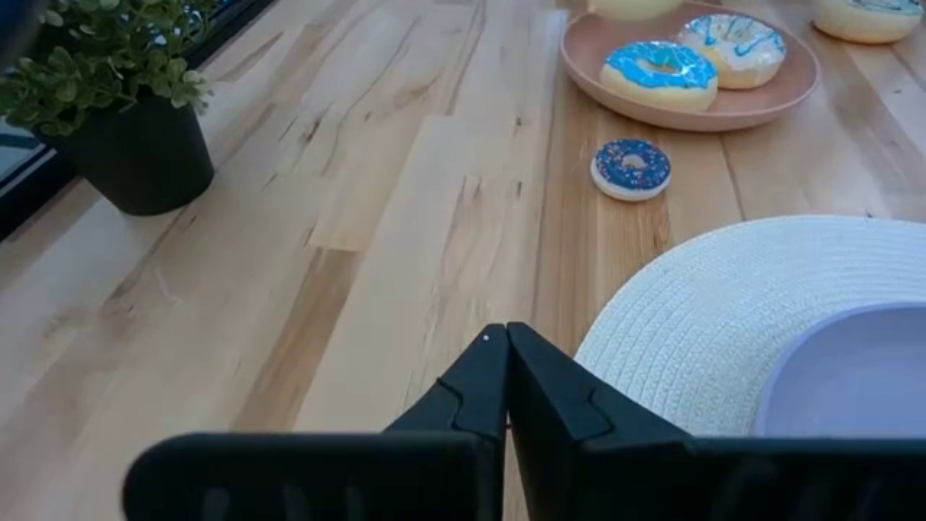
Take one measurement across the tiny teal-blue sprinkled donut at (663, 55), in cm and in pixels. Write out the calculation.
True size ~ 7.4 cm
Edges: (605, 63), (712, 65)
Size in the image = sqrt((712 - 605)**2 + (65 - 63)**2) = 107 px
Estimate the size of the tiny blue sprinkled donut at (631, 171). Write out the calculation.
True size ~ 4.8 cm
Edges: (591, 170), (669, 170)
Size in the image = 669 - 591 = 78 px
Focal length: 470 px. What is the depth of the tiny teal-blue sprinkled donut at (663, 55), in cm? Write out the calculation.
Depth = focal length * true size / size in the image = 470 * 7.4 / 107 = 32.5 cm
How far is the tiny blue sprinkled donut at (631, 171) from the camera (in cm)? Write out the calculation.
Depth = focal length * true size / size in the image = 470 * 4.8 / 78 = 28.9 cm
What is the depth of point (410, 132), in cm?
34.7
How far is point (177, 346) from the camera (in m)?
0.231
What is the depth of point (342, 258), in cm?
26.7
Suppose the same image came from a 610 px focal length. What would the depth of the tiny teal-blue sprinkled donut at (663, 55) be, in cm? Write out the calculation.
Depth = focal length * true size / size in the image = 610 * 7.4 / 107 = 42.2 cm
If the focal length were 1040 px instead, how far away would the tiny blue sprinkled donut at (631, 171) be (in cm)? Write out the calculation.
Depth = focal length * true size / size in the image = 1040 * 4.8 / 78 = 64.0 cm
